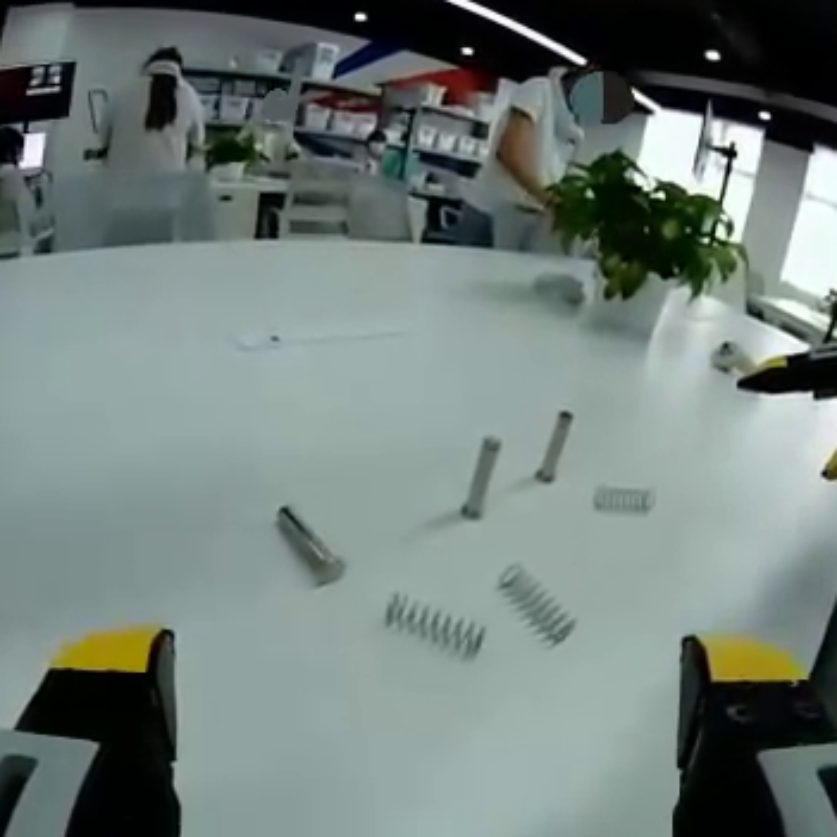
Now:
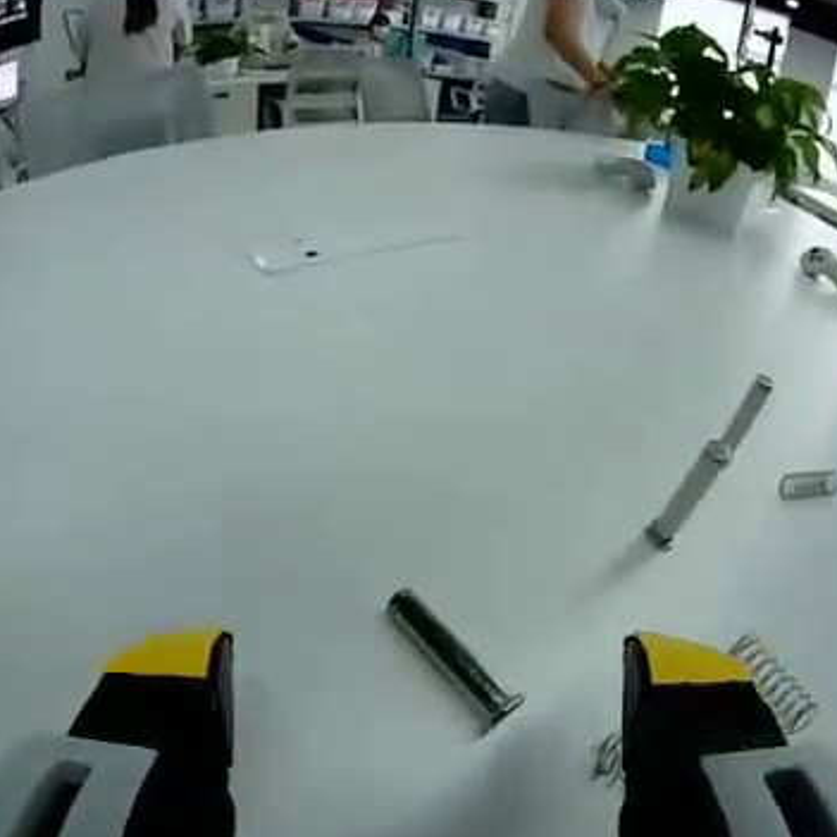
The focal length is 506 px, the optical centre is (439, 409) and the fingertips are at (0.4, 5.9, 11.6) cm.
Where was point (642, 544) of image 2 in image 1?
[457, 515]
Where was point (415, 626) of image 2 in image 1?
[292, 521]
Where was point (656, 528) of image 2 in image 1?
[468, 506]
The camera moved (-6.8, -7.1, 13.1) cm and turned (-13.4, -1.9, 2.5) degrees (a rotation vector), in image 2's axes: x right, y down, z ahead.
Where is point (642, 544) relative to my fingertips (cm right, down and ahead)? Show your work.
Match in image 1: (457, 515)
Lens distortion: too large to triangulate
Depth ≈ 21.5 cm
Right of the camera ≈ 9.4 cm
Down from the camera ≈ 6.3 cm
Offset = (right, down, depth) − fingertips = (9.4, 6.3, 21.5) − (0.4, 5.9, 11.6) = (9.0, 0.4, 9.9) cm
If I closed now, would that point be between the fingertips? no
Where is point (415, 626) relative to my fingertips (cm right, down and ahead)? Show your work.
Match in image 1: (292, 521)
Lens distortion: small
With the camera's turn undone = (292, 521) rotated by (13.4, 1.9, -2.5) degrees = (316, 406)
Parallax in y = 406 − 626 = -220 px
Pixels from centre = 406 − 409 = -3 px
Depth = (focal length × move down − pixels from centre × move ahead) / parallax = (506 × (-7.1) − (-3) × 13.1) / (-220) = (-3592.6 − (-39.3)) / (-220) = -3553.3 / (-220) = 16.2 cm
Right of the camera ≈ -0.8 cm
Down from the camera ≈ 7.4 cm
Offset = (right, down, depth) − fingertips = (-0.8, 7.4, 16.2) − (0.4, 5.9, 11.6) = (-1.2, 1.5, 4.6) cm
If I closed now, would that point be between the fingertips? no
